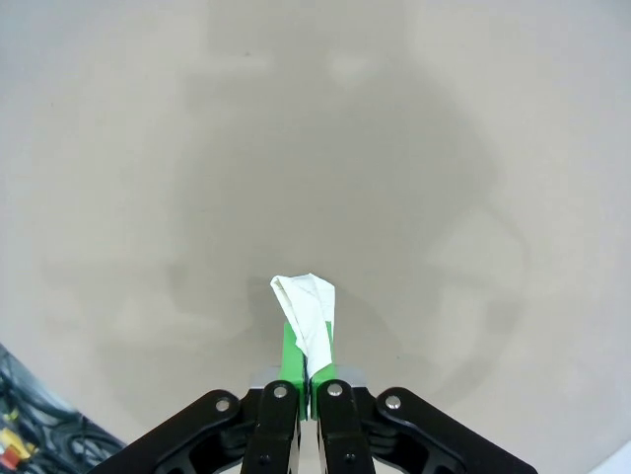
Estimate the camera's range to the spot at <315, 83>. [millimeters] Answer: That's 127 millimeters.
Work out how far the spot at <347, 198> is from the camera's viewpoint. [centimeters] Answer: The spot at <347, 198> sits about 14.6 centimeters away.
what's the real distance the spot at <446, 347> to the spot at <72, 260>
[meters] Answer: It comes to 0.208 meters.
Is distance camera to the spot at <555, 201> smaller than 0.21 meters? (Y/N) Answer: Y
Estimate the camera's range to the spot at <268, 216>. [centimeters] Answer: Roughly 15.1 centimeters.
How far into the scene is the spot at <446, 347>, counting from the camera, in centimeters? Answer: About 17.6 centimeters from the camera.
